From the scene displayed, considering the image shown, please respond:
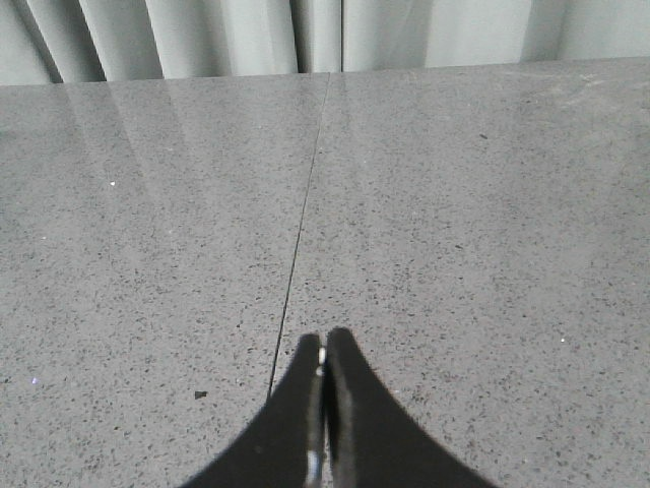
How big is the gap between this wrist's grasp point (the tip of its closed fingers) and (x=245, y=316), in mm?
230

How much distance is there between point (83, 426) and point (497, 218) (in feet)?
1.05

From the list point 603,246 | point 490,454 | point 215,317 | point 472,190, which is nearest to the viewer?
point 490,454

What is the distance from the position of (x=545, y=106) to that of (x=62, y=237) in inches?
19.50

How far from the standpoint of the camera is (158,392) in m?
0.30

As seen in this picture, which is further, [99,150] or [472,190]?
[99,150]

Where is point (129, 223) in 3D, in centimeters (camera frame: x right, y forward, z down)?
(-16.6, 43.3, -0.8)

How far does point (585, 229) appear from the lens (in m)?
0.38

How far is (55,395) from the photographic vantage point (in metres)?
0.30

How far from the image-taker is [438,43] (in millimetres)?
652

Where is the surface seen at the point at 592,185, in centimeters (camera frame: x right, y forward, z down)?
(22.7, 42.3, -3.9)

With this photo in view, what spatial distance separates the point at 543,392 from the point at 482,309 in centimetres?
6.5

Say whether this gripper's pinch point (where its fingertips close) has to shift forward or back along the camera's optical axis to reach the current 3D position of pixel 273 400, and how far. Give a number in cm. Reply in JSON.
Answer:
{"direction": "back", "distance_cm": 3.2}

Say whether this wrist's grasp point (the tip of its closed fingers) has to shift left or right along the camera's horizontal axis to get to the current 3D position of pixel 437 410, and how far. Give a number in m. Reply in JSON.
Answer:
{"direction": "right", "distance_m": 0.060}

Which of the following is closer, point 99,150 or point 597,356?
point 597,356

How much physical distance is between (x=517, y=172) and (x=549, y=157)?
0.137ft

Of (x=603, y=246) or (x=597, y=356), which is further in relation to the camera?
(x=603, y=246)

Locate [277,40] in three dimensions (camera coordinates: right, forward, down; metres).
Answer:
(-0.057, 0.650, -0.248)

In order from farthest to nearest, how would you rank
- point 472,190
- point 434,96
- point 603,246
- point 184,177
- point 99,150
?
point 434,96 > point 99,150 > point 184,177 > point 472,190 > point 603,246

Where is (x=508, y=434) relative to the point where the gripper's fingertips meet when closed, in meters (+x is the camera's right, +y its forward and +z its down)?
(0.093, 0.144, 0.072)

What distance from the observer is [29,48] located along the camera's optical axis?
693mm

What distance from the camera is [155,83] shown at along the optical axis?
684 mm

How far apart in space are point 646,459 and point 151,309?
0.30 m

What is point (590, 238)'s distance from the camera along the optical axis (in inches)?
14.65

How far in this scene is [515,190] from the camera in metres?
0.43

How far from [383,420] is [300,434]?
13mm

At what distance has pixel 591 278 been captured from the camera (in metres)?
0.34
